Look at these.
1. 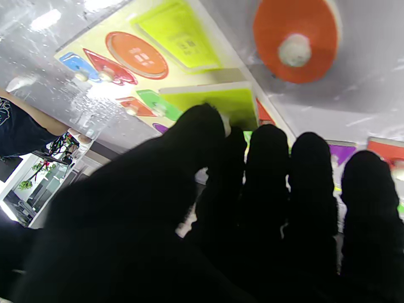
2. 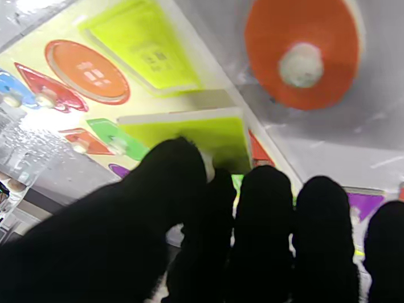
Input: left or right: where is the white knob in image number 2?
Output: Right.
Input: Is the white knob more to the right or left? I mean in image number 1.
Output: Right.
